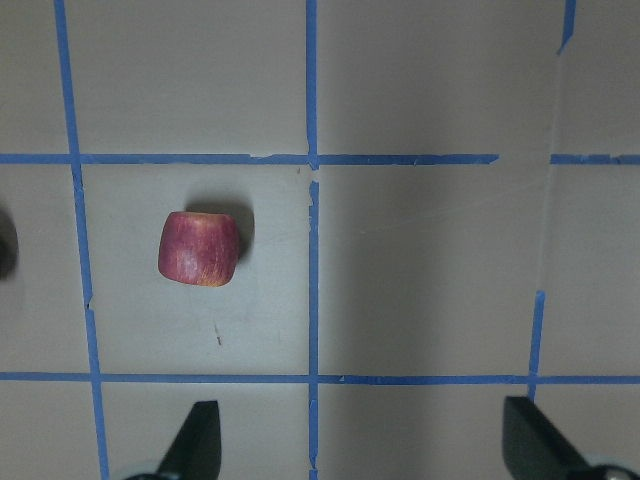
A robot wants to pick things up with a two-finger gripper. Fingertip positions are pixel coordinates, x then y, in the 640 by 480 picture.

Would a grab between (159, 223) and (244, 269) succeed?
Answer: Yes

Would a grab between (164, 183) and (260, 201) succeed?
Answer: No

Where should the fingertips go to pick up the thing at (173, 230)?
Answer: [[154, 233], [248, 254]]

